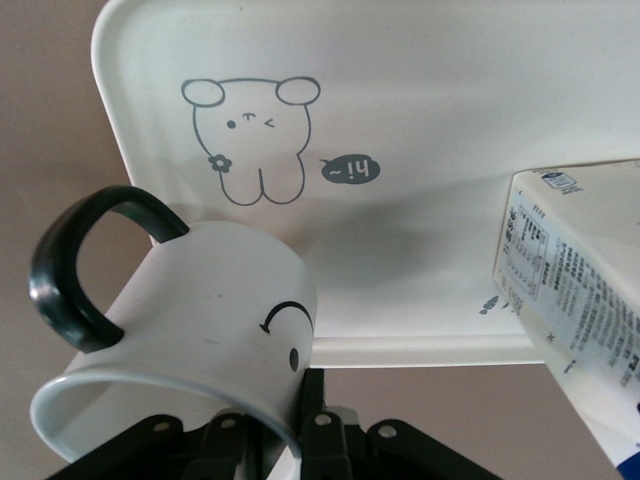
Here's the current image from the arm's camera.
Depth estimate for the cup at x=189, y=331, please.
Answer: Looks like 11.9 cm.
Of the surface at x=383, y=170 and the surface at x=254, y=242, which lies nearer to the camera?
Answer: The nearer one is the surface at x=254, y=242.
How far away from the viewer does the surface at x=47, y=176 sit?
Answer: That's 19.1 cm.
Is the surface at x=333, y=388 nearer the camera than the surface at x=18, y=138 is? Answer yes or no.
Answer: no
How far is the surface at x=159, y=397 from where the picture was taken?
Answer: Around 17.3 cm.
